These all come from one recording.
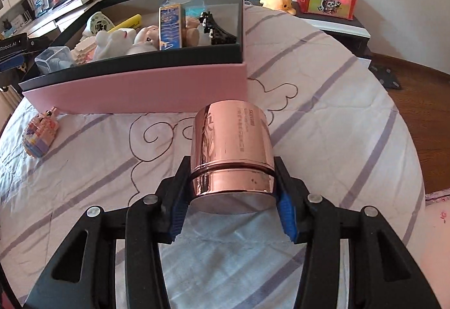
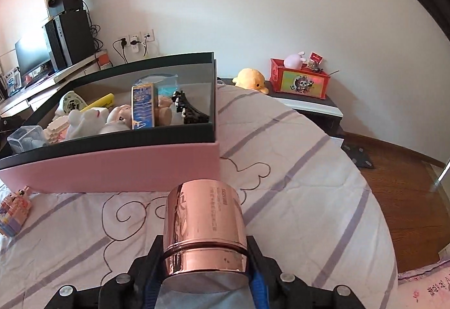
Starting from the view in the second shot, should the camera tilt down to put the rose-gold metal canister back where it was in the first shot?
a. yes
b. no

a. yes

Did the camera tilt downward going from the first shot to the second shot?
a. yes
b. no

b. no

